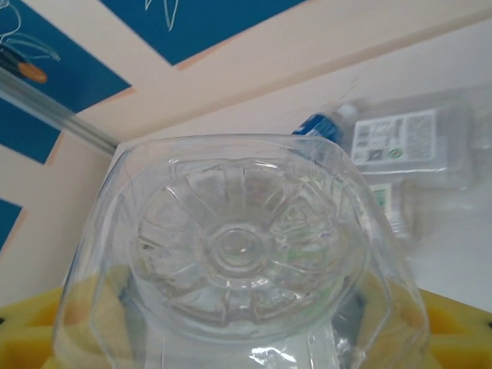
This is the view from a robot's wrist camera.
> Next: overall length of the white label at (397, 138).
[A] 8 cm
[B] 18 cm
[A] 8 cm
> At what distance from the camera does the white label at (397, 138) appear?
[A] 22 cm
[B] 36 cm
[C] 59 cm
[B] 36 cm
